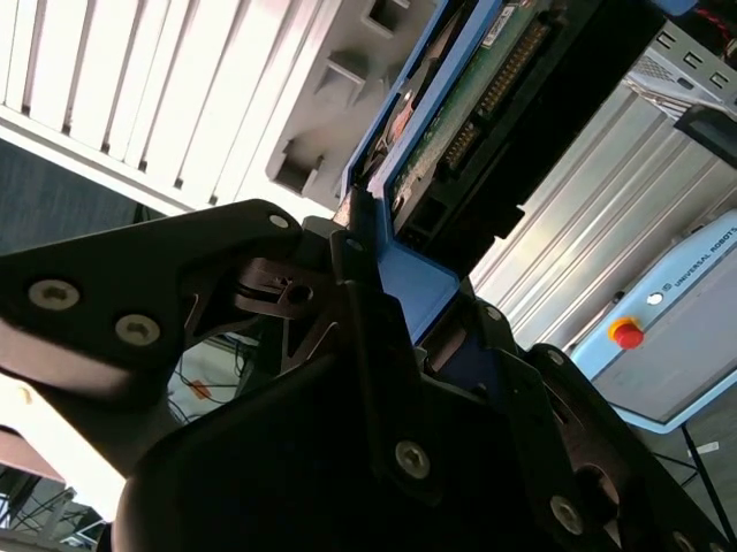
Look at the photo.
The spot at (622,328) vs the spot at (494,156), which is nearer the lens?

the spot at (494,156)

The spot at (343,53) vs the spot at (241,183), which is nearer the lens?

the spot at (343,53)

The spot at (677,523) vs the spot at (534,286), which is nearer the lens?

the spot at (677,523)

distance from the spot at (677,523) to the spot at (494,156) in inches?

3.5 in

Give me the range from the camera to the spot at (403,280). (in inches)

5.2 in

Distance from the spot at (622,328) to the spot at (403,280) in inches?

18.8 in

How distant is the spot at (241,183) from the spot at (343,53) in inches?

6.7 in

